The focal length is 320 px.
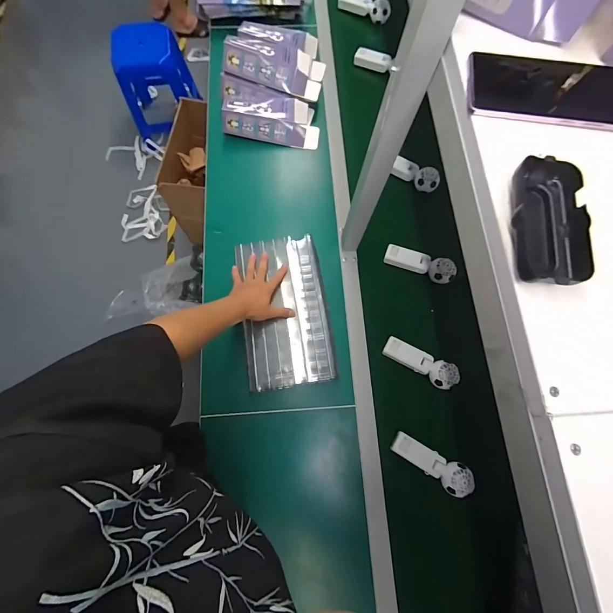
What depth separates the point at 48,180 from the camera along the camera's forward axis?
1780 millimetres

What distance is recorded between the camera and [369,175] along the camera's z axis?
53.6cm

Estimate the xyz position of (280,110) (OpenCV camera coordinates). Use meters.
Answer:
(-0.069, -0.530, 0.860)

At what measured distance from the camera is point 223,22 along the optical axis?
969 millimetres

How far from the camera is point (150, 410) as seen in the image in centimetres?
27.6

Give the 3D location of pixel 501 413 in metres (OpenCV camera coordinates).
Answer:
(0.176, 0.097, 0.288)

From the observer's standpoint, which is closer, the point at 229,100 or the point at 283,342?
the point at 283,342

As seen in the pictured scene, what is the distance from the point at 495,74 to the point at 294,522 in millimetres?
909

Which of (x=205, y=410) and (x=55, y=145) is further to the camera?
(x=55, y=145)

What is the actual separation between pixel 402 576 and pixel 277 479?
305 millimetres

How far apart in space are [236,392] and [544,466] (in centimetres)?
58.8

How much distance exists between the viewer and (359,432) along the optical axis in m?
0.699

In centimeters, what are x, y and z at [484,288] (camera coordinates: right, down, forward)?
(17.0, -1.7, 30.4)

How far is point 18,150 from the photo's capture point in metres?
1.704

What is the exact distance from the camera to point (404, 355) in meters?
0.723

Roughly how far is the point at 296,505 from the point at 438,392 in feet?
1.306

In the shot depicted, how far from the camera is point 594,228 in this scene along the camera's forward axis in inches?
20.83

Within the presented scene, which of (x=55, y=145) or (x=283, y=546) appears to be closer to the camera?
(x=283, y=546)

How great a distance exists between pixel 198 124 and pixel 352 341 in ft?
3.289

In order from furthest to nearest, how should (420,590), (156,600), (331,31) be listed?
(331,31), (420,590), (156,600)

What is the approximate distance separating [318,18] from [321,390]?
3.806 ft

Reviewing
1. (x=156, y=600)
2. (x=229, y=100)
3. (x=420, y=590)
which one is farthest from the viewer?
(x=229, y=100)

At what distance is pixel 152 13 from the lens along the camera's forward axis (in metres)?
1.815
